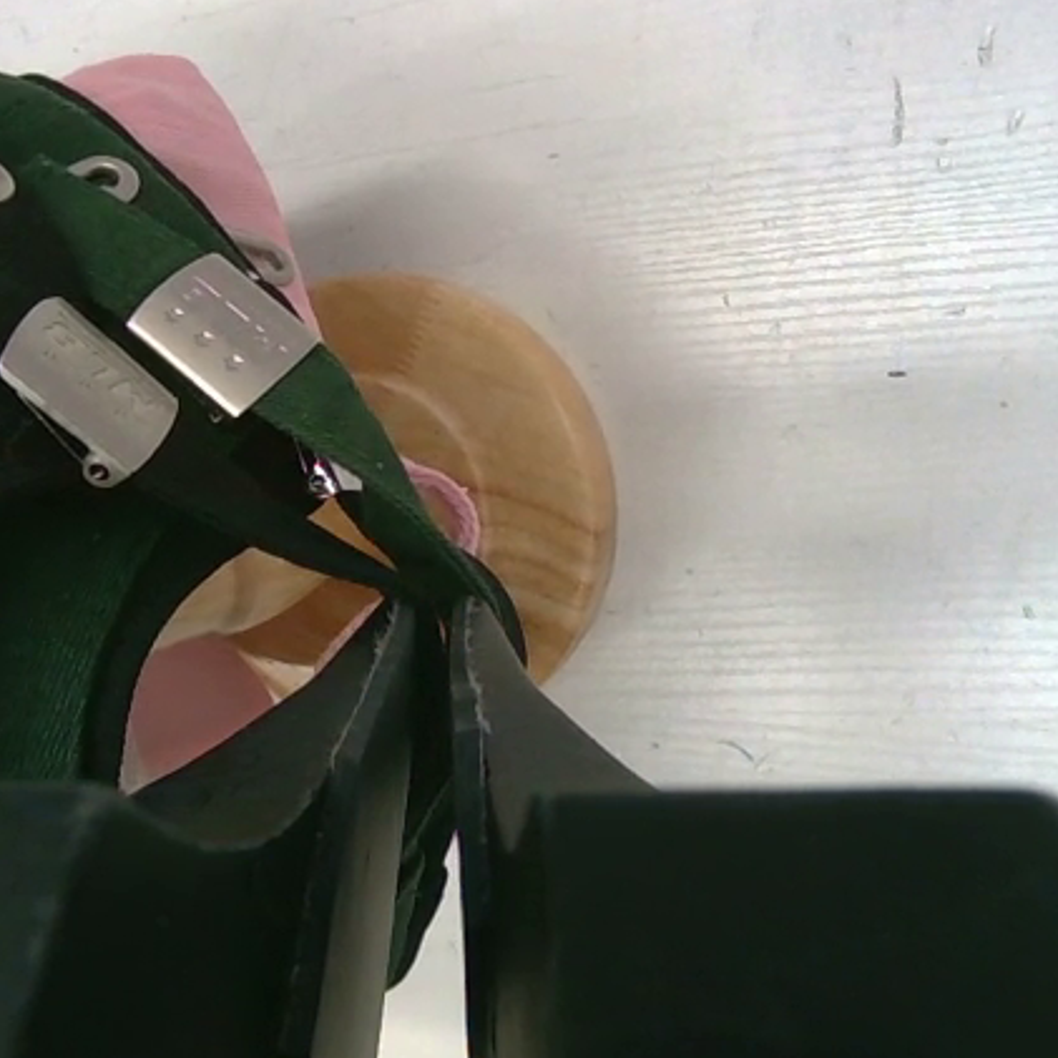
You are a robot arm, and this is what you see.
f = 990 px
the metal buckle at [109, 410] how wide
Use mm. 15mm
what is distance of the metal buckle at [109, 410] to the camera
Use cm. 14.0cm
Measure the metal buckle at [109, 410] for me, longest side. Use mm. 26mm
